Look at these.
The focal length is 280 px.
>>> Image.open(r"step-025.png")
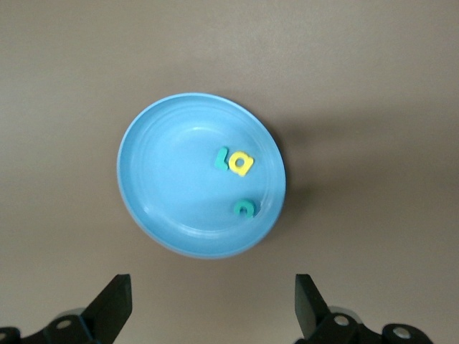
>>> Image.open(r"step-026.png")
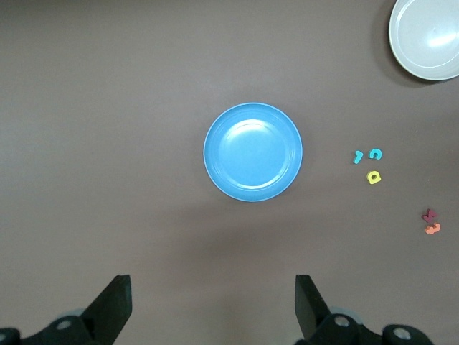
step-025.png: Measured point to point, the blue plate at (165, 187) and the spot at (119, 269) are 17 cm apart.
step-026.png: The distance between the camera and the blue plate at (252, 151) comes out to 57 cm.
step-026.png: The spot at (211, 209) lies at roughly 60 cm from the camera.
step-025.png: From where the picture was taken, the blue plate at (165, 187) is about 34 cm away.
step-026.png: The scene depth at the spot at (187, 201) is 60 cm.
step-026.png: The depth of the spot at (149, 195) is 59 cm.
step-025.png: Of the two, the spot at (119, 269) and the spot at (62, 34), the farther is the spot at (119, 269).
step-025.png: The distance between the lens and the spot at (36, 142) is 37 cm.
